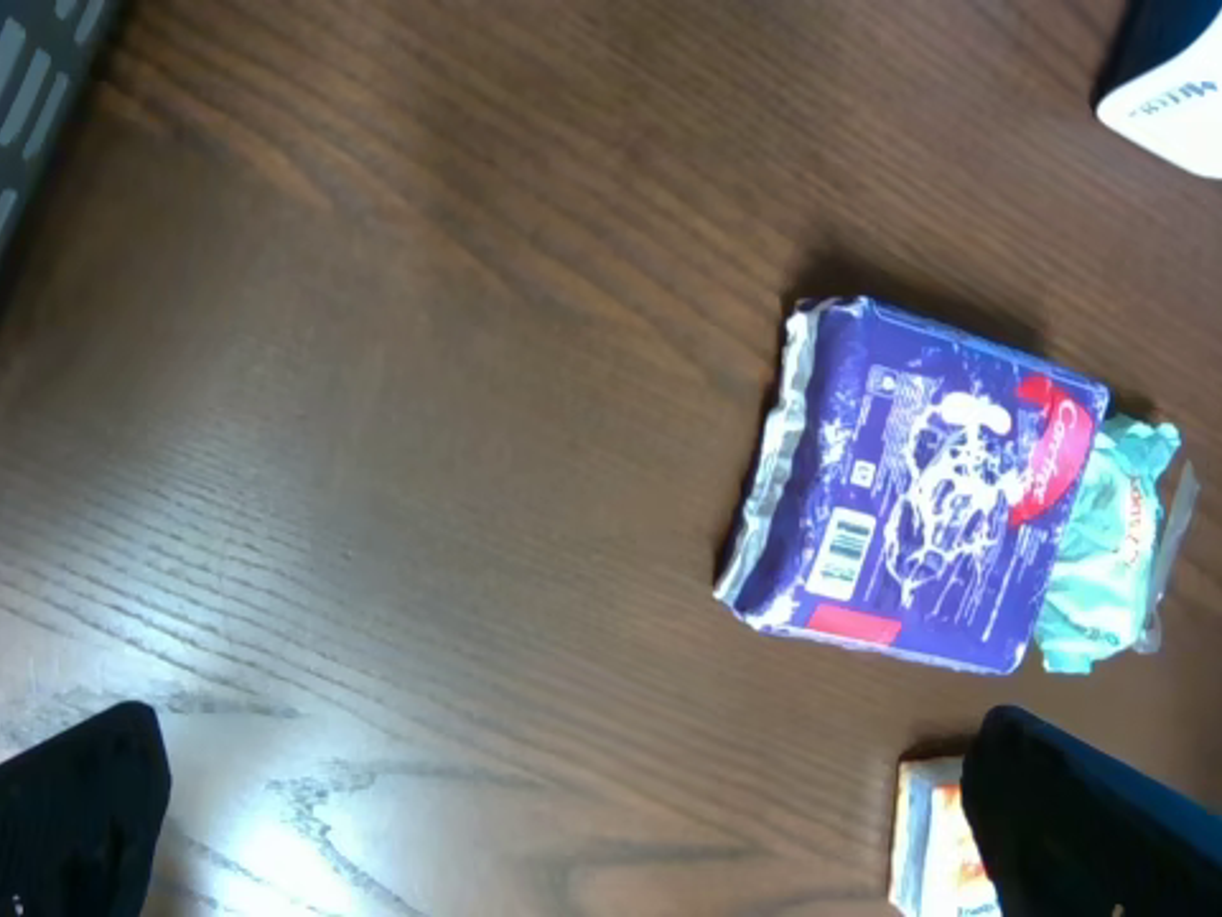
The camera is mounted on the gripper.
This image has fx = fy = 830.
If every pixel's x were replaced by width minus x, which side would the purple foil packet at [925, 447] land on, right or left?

Left

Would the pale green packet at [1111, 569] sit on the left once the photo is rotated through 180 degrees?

Yes

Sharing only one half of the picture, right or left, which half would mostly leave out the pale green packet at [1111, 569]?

Left

